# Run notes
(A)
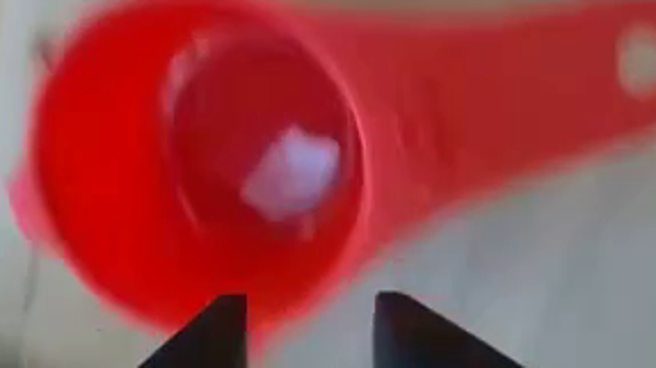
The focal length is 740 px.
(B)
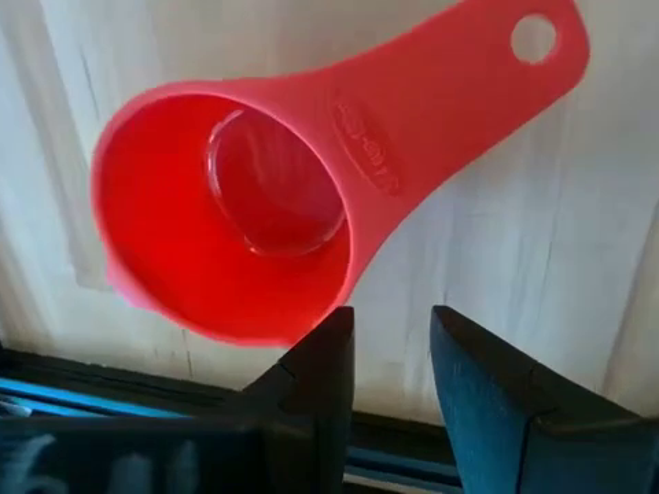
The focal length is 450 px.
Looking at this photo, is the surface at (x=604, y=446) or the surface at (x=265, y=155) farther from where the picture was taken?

the surface at (x=265, y=155)

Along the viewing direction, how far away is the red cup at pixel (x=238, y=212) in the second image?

17.1 cm

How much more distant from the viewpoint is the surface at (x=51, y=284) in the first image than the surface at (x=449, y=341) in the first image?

14.3 cm

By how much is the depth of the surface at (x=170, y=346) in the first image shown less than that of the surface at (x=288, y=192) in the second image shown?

8.0 cm

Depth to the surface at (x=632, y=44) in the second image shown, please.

11.7 cm

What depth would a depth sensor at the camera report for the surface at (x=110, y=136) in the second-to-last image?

18.0 cm

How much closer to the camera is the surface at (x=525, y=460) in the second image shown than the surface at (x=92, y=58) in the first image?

10.1 cm

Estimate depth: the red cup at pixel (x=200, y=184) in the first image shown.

20.5 cm

